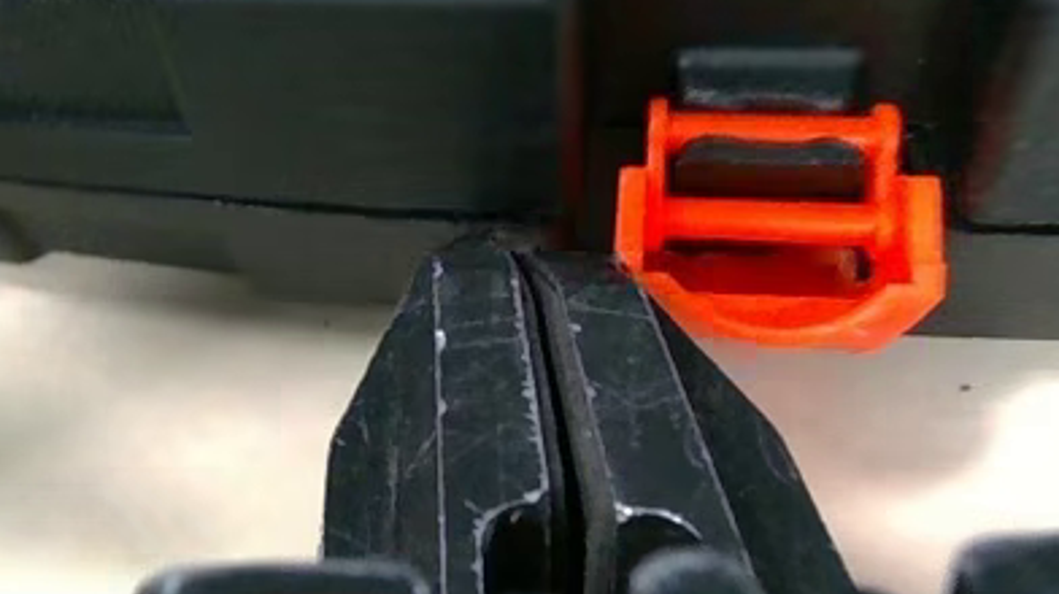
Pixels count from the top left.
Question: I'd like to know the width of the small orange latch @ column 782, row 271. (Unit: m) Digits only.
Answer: 0.028

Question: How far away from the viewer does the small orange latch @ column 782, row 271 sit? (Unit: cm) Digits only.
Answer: 9.8

